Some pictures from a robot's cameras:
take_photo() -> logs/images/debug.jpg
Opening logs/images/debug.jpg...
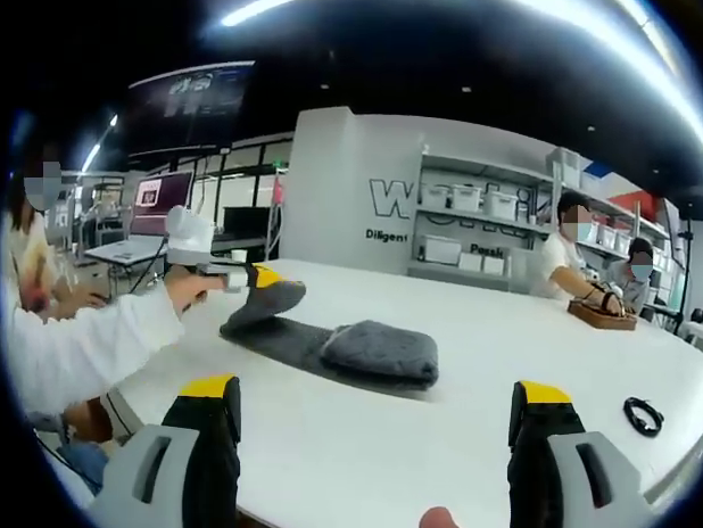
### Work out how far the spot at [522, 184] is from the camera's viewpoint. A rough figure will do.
224 cm

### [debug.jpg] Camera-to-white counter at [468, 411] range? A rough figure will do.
25 cm

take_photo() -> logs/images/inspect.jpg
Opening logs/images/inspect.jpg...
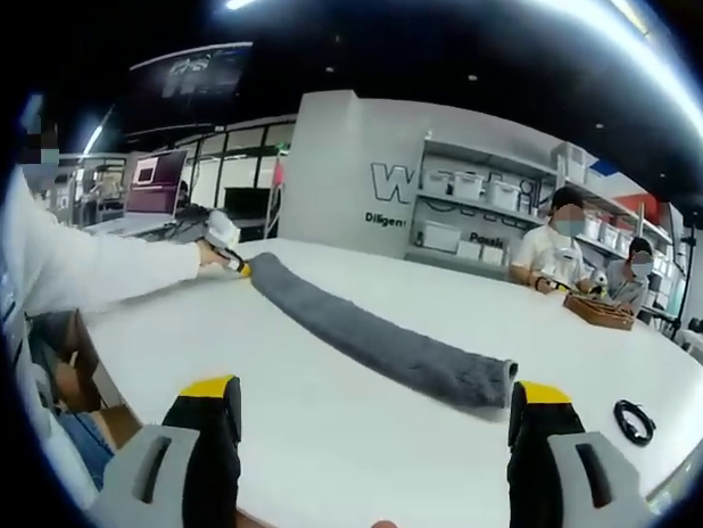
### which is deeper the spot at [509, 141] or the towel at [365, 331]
The spot at [509, 141]

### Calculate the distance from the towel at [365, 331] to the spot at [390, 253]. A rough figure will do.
260 cm

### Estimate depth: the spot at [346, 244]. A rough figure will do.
306 cm

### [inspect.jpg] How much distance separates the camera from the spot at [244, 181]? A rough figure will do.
387 cm

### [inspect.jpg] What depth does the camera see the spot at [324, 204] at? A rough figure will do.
302 cm

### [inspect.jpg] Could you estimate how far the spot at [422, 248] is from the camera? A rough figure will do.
233 cm

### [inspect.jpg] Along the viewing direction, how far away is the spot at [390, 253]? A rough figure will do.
292 cm

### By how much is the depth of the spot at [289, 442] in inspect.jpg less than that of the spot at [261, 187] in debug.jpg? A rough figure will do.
366 cm

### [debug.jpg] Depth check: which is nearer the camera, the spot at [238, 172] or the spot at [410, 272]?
The spot at [410, 272]

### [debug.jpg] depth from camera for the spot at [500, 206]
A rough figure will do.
193 cm

